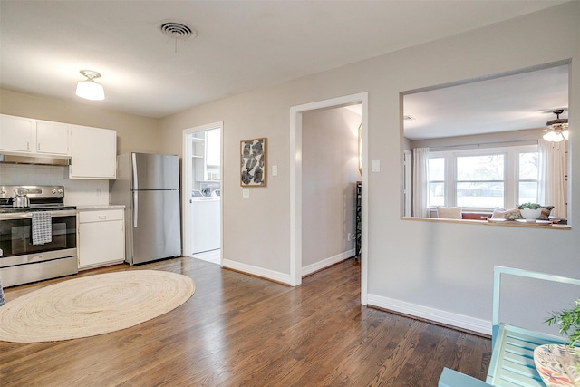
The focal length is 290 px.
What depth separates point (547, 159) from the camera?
18.4 feet

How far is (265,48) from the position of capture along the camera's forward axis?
262 centimetres

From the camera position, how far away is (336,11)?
2.06m

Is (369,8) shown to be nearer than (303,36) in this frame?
Yes

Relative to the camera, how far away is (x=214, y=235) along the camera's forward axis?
528 centimetres

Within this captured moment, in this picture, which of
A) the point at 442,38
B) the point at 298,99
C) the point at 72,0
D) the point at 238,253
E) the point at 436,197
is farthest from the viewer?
the point at 436,197

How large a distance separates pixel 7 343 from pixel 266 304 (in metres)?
1.96

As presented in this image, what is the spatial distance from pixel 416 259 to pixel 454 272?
302mm

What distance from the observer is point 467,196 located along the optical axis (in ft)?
22.0

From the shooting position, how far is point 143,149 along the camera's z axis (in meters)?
5.08

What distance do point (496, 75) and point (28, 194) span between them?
17.5 ft

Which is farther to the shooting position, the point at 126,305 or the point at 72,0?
the point at 126,305

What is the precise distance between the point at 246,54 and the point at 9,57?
7.42 feet

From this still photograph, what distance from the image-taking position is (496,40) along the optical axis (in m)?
2.18

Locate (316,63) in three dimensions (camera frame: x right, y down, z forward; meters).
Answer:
(0.27, -1.32, 2.93)

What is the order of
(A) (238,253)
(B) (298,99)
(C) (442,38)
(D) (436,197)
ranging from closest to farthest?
(C) (442,38)
(B) (298,99)
(A) (238,253)
(D) (436,197)

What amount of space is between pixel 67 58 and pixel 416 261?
3791 millimetres

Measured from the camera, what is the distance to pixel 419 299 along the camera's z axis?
100 inches

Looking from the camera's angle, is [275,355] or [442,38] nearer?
[275,355]

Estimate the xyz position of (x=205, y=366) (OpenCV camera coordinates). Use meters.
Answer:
(-0.54, 1.10, 1.84)

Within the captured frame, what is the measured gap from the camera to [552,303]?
202 cm

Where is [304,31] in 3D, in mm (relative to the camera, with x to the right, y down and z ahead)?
(121, -1308, 2328)

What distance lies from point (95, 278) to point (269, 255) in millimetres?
2150
